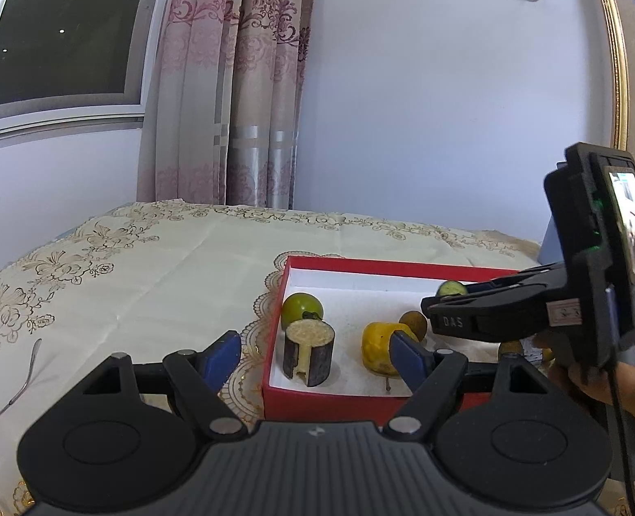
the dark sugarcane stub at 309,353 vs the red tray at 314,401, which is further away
The dark sugarcane stub.

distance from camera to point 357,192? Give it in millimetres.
1231 millimetres.

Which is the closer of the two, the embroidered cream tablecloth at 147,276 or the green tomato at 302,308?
The green tomato.

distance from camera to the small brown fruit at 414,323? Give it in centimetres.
23.7 centimetres.

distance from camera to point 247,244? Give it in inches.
16.9 inches.

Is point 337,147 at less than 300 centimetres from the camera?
Yes.

